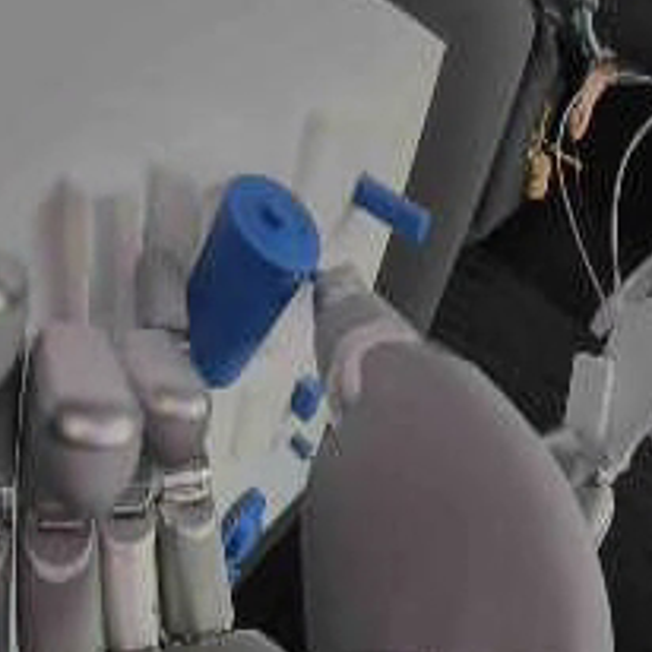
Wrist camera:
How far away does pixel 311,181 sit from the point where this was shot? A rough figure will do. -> The distance between the lens and pixel 311,181 is 8 inches.
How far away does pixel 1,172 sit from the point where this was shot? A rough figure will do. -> The distance between the lens and pixel 1,172 is 3 inches.
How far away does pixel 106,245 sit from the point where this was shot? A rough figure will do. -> The distance between the lens and pixel 106,245 is 5 inches.
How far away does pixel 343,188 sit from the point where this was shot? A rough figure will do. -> The distance between the lens and pixel 343,188 is 9 inches.
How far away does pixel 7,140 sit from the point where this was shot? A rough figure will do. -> The distance between the lens and pixel 7,140 is 3 inches.
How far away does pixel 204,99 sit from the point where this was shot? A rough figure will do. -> The distance between the lens and pixel 204,99 is 5 inches.
